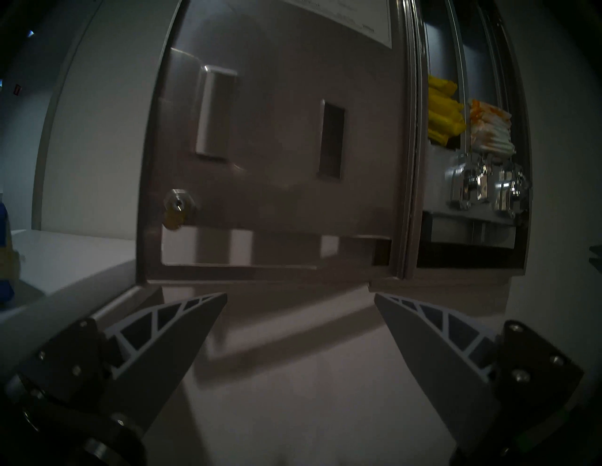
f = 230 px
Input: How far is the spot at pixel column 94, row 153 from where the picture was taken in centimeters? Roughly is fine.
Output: 31
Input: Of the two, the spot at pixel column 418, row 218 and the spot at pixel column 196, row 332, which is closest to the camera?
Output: spot at pixel column 196, row 332
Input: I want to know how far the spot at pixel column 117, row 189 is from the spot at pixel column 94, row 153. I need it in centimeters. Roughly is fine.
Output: 7
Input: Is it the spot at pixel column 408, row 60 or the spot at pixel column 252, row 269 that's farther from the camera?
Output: spot at pixel column 408, row 60
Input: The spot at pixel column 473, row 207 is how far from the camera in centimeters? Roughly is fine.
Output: 33
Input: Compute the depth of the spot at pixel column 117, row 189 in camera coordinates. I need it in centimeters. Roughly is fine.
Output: 33
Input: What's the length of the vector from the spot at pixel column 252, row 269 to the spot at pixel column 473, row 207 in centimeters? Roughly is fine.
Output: 34
